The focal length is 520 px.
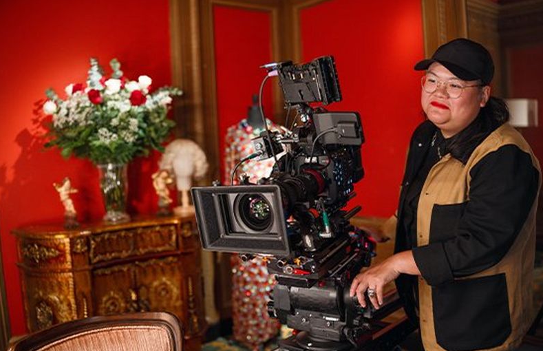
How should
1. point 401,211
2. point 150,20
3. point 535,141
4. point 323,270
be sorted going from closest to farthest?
point 323,270 → point 401,211 → point 535,141 → point 150,20

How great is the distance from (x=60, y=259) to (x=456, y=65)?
2.20m

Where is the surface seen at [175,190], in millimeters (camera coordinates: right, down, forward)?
(-672, 108, 3603)

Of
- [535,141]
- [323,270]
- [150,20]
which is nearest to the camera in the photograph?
[323,270]

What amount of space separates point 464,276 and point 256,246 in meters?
0.56

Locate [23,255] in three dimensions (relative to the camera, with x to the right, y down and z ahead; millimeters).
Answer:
(-1360, 440, 2838)

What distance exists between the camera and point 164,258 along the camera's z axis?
305cm

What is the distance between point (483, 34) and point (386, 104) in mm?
771

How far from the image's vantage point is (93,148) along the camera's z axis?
9.38 ft

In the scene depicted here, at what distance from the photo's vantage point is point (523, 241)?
147cm

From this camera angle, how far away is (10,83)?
2981mm

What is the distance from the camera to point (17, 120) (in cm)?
301

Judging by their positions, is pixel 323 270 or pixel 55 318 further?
pixel 55 318

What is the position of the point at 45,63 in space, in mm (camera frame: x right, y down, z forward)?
(-1354, -669, 3094)

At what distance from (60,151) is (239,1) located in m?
1.67

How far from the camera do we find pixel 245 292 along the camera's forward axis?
130 inches

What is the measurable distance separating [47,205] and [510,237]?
2.66m

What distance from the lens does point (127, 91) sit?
2944mm

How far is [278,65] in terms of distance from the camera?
4.64 ft

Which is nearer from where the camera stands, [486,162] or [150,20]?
[486,162]

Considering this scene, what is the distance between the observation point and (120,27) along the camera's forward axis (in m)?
3.35

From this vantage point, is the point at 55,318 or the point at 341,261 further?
the point at 55,318

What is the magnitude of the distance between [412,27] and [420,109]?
1.60 ft
